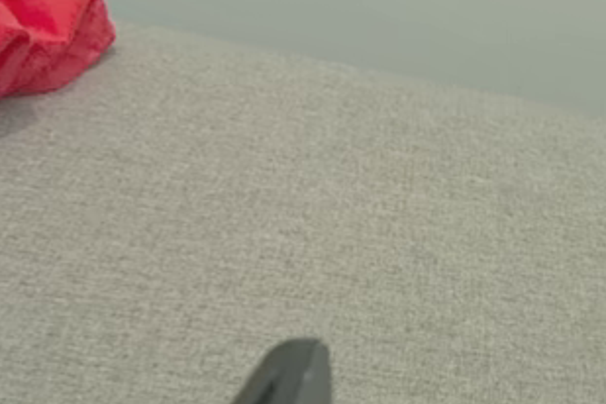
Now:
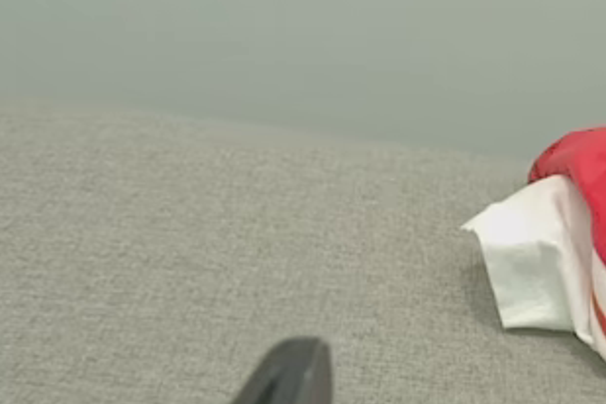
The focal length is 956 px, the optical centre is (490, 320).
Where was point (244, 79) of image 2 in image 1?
[201, 2]
